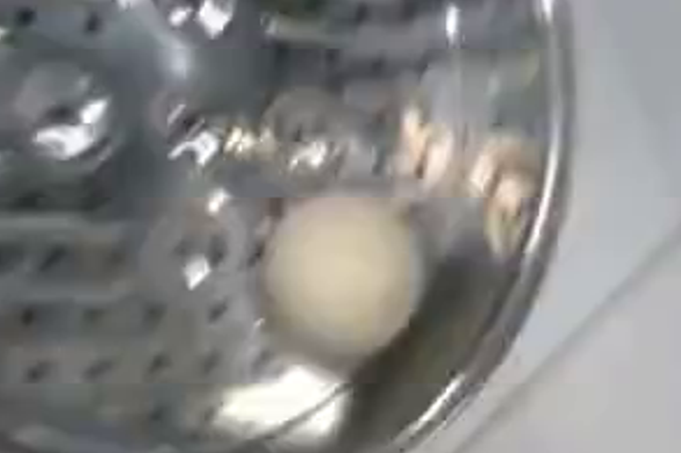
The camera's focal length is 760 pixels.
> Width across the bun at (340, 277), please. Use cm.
It measures about 7.0 centimetres.
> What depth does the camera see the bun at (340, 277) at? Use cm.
31.9 centimetres or so.
